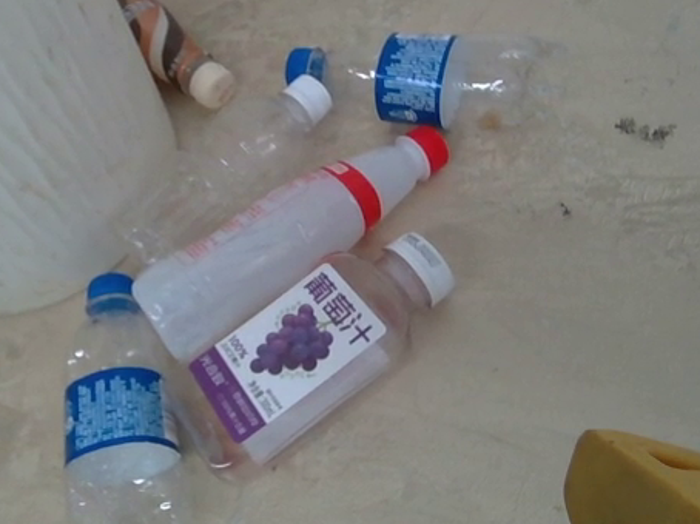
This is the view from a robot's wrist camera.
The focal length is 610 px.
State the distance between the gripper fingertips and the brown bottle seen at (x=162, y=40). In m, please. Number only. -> 0.420
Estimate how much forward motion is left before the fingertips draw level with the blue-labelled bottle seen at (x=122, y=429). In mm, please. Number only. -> 152
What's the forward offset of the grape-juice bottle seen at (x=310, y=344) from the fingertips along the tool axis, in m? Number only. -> 0.182
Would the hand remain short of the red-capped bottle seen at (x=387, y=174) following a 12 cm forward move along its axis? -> yes
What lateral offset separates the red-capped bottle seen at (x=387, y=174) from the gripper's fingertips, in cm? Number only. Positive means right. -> 7.0
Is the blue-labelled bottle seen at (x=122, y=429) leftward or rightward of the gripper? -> left
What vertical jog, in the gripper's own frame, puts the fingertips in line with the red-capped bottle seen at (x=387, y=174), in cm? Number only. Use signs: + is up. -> -5.3
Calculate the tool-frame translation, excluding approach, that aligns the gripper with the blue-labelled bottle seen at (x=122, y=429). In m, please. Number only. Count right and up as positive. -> -0.069, -0.142
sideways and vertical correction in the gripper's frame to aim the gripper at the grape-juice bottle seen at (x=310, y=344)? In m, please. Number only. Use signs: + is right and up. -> 0.023, -0.112
